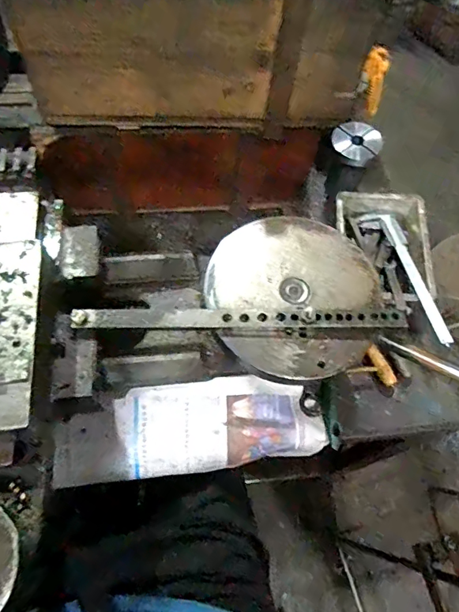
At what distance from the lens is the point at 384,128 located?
90.42 inches

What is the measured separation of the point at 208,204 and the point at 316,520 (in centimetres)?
83.9

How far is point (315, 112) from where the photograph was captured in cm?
54.0

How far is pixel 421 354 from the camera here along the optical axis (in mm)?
477

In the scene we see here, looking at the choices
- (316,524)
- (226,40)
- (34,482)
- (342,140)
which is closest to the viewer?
(34,482)

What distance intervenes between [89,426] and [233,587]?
246 mm

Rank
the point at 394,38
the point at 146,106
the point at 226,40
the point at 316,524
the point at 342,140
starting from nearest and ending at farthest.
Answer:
the point at 226,40, the point at 146,106, the point at 342,140, the point at 316,524, the point at 394,38

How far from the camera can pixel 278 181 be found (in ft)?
2.171

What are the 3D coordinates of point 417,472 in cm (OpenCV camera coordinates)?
(48.2, 42.7, 118.5)

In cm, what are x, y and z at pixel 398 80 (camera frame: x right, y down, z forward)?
(82.1, -109.7, 225.5)

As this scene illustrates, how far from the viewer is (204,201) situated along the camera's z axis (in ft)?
2.220

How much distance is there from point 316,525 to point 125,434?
773 mm

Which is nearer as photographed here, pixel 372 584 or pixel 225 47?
pixel 225 47

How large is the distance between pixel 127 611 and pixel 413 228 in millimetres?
601

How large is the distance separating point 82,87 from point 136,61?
0.225ft

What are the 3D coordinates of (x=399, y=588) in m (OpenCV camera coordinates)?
(0.410, 0.681, 1.114)

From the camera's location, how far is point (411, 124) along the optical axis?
2.298 m

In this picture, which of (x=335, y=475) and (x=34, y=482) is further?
(x=335, y=475)

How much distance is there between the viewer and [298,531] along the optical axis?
3.690ft

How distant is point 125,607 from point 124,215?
0.483 metres

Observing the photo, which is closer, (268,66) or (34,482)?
(34,482)

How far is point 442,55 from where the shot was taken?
225.1cm

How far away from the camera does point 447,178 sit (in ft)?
6.316
